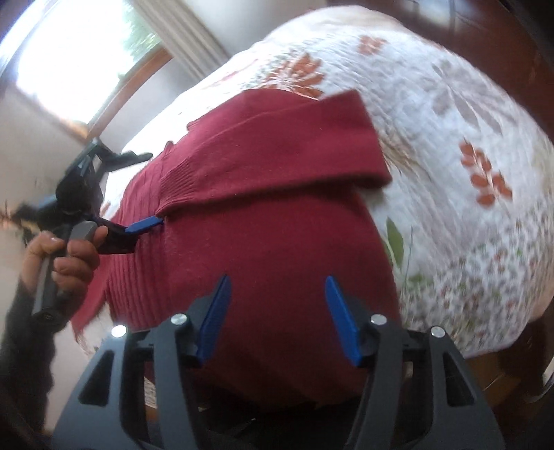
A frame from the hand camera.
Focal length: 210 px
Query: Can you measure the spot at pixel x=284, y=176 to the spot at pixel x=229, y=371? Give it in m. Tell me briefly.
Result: That's roughly 0.241 m.
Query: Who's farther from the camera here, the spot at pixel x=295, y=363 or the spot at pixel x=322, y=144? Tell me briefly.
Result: The spot at pixel x=322, y=144 lies farther out.
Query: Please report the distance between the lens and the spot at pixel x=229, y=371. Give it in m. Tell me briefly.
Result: I'd say 0.207 m.
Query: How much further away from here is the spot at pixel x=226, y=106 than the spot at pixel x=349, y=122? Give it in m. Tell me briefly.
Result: Roughly 0.060 m farther from the camera.
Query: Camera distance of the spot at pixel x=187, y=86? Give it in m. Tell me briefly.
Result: Maybe 1.478 m.
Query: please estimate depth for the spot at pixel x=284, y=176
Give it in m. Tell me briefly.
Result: 0.234 m.
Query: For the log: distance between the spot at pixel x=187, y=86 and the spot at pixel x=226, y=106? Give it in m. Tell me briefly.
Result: Just about 1.729 m.
